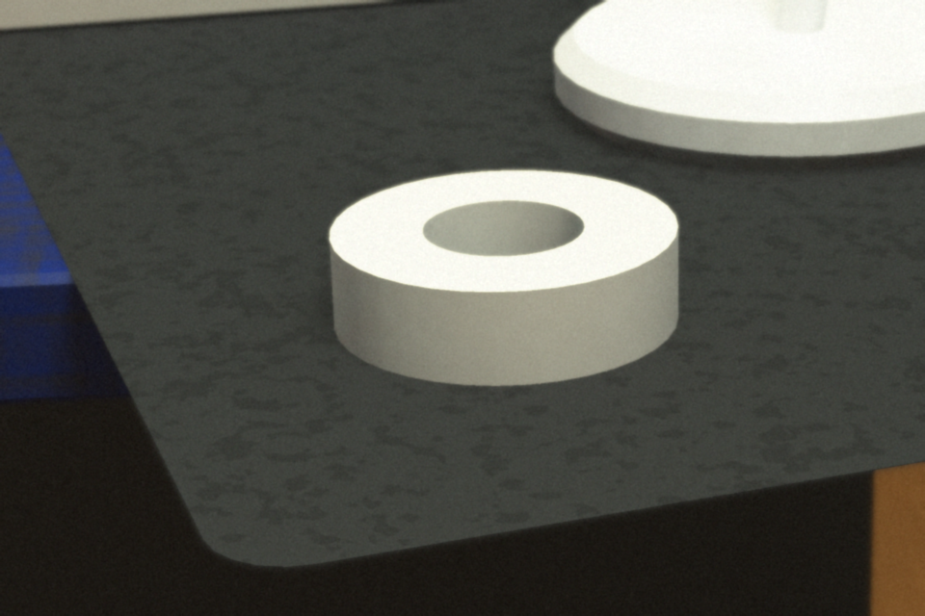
The range from the camera to point (900, 42) is 65.3 cm.
Point (472, 336) sits 51.4 cm from the camera.
Point (164, 169) lies at roughly 64.0 cm from the camera.
Between point (39, 571) and point (463, 196), the nearer to the camera turns out to be point (463, 196).
The z-distance from the camera to point (366, 225) is 54.5 cm.
Measured point to point, point (900, 42) and point (366, 225) are 17.0 cm apart.
Straight-line distance, point (463, 196) to point (472, 336): 5.3 cm.
